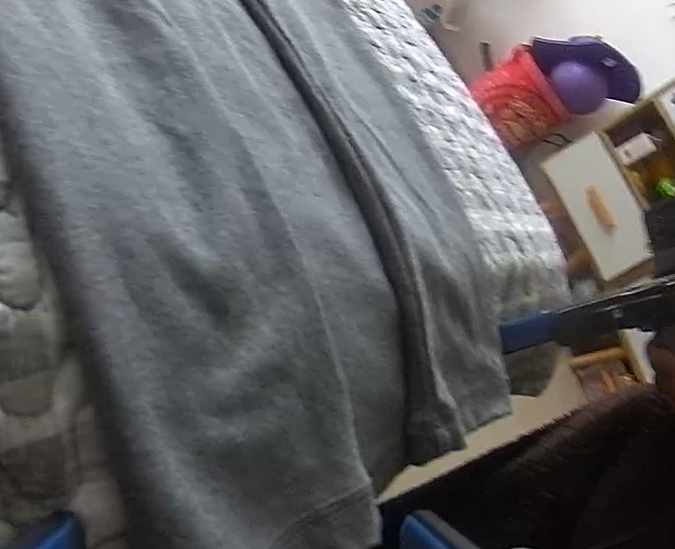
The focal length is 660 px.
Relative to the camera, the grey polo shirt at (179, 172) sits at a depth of 8 inches.
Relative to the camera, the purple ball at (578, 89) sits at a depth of 71 inches.
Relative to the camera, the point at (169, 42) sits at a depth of 9 inches.
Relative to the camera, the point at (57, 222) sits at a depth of 6 inches.
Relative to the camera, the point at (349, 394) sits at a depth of 9 inches.
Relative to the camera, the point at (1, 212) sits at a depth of 6 inches.
